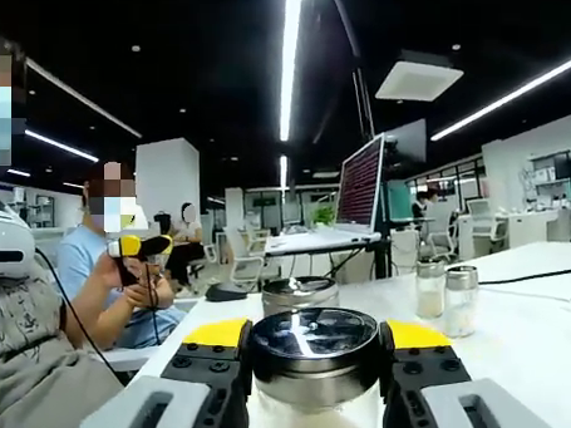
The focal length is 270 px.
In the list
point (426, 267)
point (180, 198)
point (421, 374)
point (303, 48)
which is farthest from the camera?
point (180, 198)

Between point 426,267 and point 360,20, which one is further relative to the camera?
point 360,20

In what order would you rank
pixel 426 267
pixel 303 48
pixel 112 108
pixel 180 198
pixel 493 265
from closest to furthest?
pixel 426 267 → pixel 493 265 → pixel 303 48 → pixel 112 108 → pixel 180 198

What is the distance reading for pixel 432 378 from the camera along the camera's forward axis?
0.06m

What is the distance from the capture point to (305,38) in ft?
7.51

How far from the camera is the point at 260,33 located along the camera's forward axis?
2.19 m

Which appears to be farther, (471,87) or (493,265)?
(471,87)

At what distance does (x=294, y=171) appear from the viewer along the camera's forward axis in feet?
17.30

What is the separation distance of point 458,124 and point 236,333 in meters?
4.81

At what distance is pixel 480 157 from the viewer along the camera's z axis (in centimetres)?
400.6

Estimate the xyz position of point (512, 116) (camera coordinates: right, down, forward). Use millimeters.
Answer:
(4015, -1749, 3187)

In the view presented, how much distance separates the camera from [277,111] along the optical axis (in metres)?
3.90

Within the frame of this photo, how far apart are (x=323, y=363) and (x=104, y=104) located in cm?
427.6

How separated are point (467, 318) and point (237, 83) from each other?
3.49 m

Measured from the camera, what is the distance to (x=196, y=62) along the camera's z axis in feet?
8.42

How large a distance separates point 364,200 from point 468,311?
418mm

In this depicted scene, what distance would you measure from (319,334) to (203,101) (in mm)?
3960

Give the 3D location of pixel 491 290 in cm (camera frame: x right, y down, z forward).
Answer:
(38.2, 15.2, 37.3)

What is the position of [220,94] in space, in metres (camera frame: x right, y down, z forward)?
(-0.946, -1.638, 3.351)

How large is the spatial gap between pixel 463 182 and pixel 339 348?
5407 millimetres

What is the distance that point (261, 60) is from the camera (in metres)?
2.65

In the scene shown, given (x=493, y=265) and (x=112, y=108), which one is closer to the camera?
(x=493, y=265)

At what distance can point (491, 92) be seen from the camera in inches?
107.08
